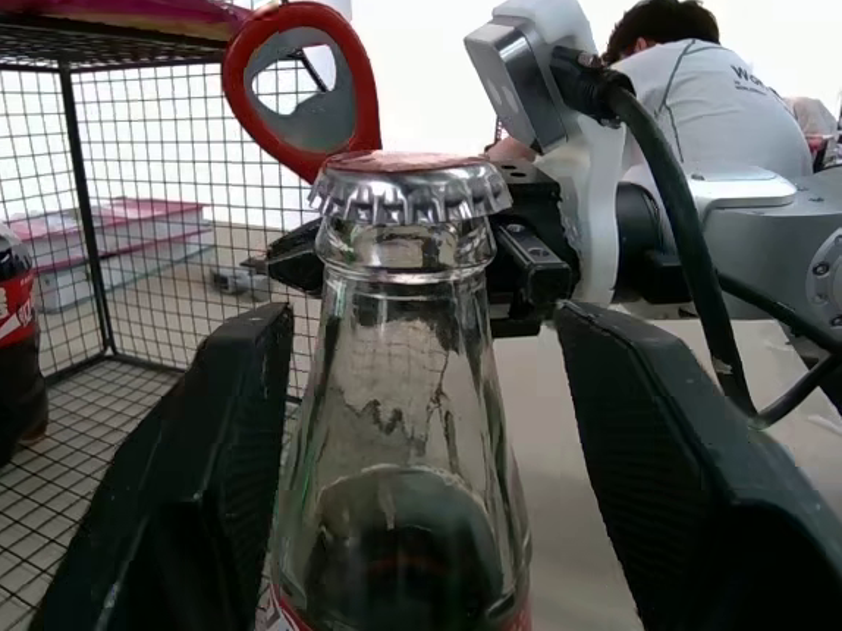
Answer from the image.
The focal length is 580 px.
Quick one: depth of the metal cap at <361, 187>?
about 9.5 cm
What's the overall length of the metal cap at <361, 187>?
about 3.4 cm
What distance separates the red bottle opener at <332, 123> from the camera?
about 18.4 cm
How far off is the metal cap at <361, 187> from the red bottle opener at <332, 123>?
about 9.6 cm
